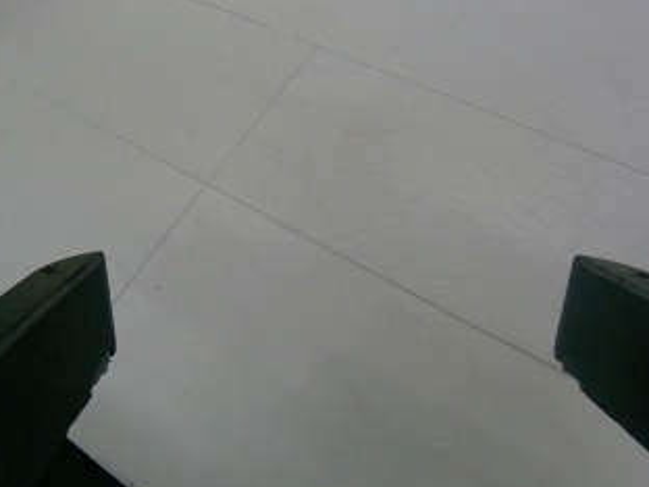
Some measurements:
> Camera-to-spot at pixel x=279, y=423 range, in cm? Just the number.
15.5
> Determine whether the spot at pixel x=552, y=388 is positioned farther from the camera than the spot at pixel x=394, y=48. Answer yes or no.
No.
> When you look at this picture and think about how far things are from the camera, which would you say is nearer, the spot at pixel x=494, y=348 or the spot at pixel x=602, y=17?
spot at pixel x=494, y=348
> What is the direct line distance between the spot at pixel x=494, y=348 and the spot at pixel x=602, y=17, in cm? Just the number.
17.7
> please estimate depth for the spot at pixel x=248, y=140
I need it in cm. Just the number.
20.4
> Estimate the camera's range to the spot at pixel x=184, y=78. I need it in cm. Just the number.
22.0
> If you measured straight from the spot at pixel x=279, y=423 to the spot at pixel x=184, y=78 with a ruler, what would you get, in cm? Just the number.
16.8
